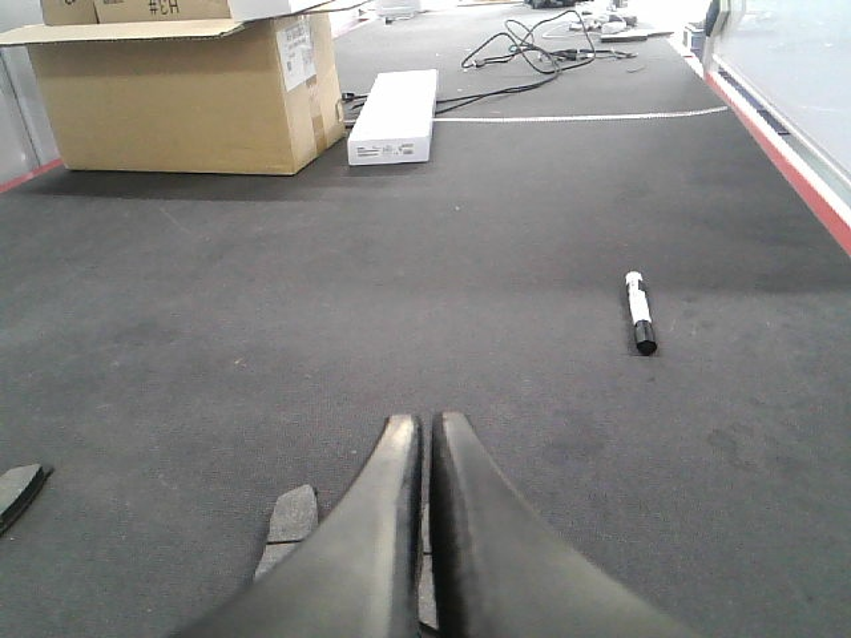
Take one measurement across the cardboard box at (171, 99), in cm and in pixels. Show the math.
Real size ≈ 51.3 cm
Endpoints: (45, 104), (339, 93)
Apparent size = sqrt((339 - 45)^2 + (104 - 93)^2) = 294 px
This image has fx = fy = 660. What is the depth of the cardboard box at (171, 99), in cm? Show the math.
Depth = focal length * real size / apparent size = 660 * 51.3 / 294 = 115.2 cm
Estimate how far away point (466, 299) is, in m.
0.704
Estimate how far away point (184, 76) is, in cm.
107.1
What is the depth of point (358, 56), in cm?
226.5
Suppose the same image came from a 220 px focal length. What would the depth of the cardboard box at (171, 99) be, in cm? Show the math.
Depth = focal length * real size / apparent size = 220 * 51.3 / 294 = 38.4 cm
